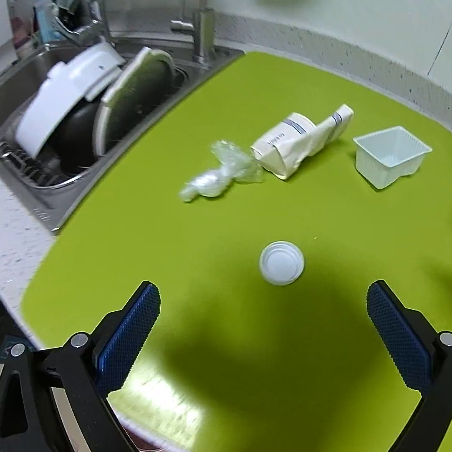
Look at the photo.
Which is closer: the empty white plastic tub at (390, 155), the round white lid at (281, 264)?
The round white lid.
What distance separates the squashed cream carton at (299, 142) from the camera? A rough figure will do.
8 inches.
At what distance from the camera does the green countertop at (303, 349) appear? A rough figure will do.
6 inches.
